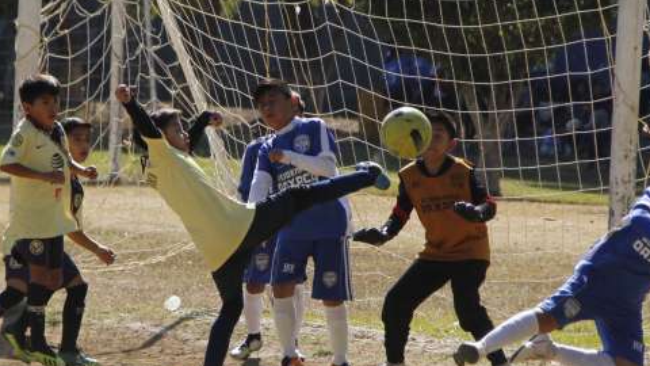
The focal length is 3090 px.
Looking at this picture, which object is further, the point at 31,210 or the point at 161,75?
the point at 161,75

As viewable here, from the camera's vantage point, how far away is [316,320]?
70.0 feet

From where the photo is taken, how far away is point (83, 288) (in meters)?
18.2

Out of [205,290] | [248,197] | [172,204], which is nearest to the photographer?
[172,204]

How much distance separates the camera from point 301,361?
1737 cm

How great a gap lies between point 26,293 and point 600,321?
4.45 metres

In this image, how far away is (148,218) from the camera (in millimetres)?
32379

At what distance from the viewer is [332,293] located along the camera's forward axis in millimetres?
16545

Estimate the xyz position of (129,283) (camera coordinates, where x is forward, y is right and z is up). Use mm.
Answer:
(24888, -1579, -815)

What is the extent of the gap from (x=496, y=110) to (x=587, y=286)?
1145 centimetres

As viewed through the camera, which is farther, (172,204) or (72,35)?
(72,35)

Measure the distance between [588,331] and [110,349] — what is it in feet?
10.8

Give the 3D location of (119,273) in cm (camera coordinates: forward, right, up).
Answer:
(2584, -172, -75)

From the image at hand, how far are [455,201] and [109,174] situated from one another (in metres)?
14.3

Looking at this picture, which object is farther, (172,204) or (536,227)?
(536,227)

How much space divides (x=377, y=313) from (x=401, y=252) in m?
6.37

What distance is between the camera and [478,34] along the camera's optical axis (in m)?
27.0

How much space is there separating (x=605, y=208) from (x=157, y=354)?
390 cm

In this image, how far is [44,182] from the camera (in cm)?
1741

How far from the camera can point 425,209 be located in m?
16.6

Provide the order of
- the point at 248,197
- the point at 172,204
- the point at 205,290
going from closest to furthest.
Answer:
the point at 172,204 → the point at 248,197 → the point at 205,290

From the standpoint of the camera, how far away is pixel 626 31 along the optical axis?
57.3 feet

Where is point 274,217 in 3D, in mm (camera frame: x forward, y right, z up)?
(15400, -253, -172)
